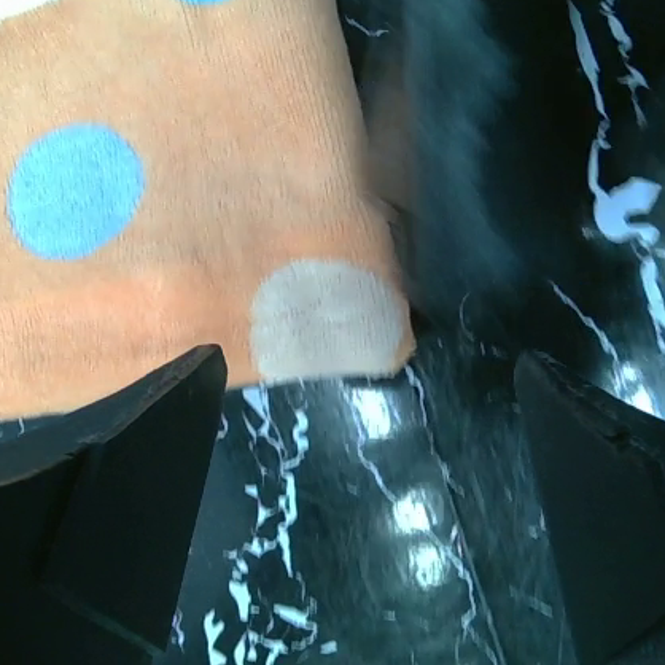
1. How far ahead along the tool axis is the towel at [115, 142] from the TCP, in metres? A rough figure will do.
0.08 meters.
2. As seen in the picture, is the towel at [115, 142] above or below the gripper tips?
Above.
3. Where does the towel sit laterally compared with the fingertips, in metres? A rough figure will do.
0.08 meters left.
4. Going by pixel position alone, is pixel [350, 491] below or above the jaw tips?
Below.
